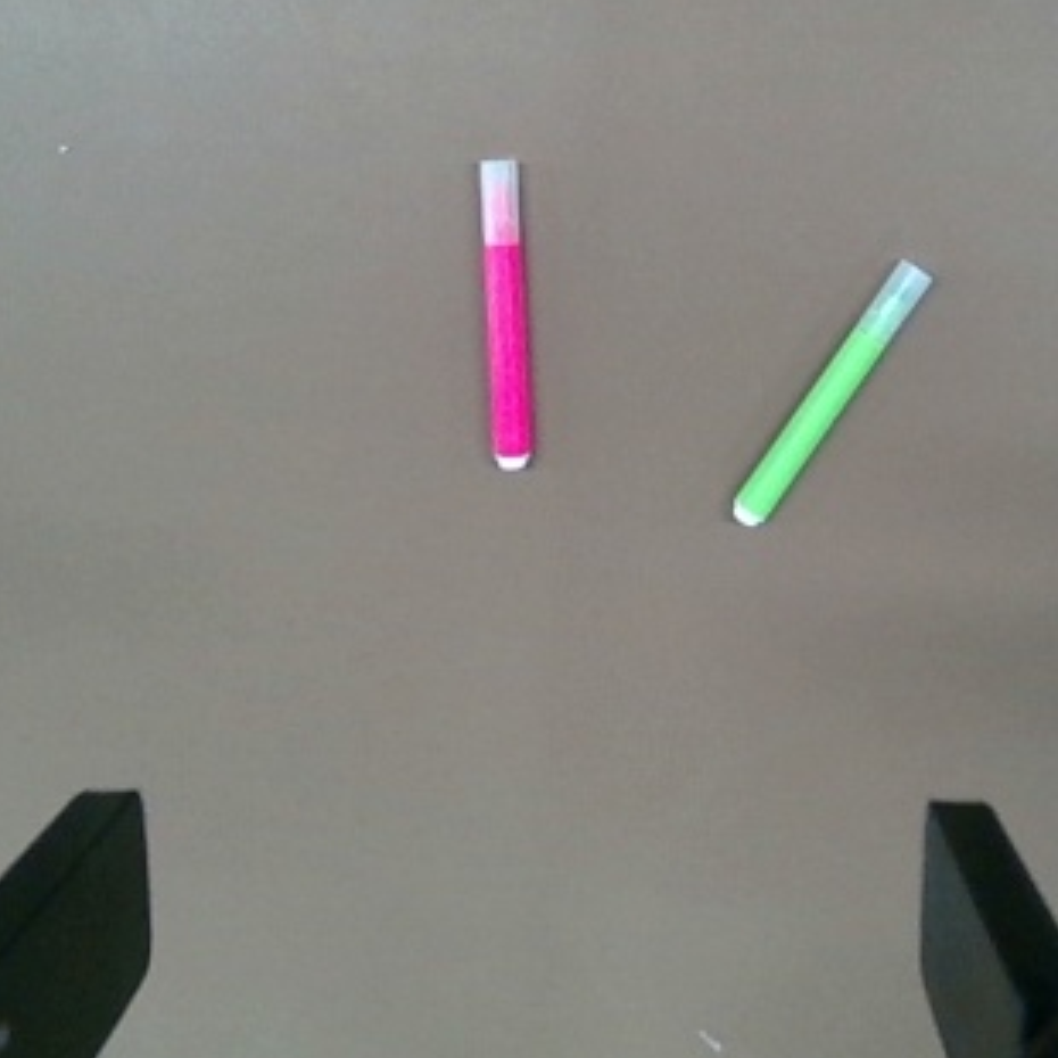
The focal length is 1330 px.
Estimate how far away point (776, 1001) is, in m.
0.623
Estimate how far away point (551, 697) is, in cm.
60.1
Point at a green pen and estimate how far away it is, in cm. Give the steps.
Position in the image: (906, 288)
Edges: (741, 523), (918, 268)
Size in the image = √((918 − 741)² + (523 − 268)²) = 310 px
True size ≈ 13.3 cm
Depth = focal length × true size ÷ size in the image = 1330 × 13.3 ÷ 310 = 57.1 cm
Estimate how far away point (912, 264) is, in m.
0.563
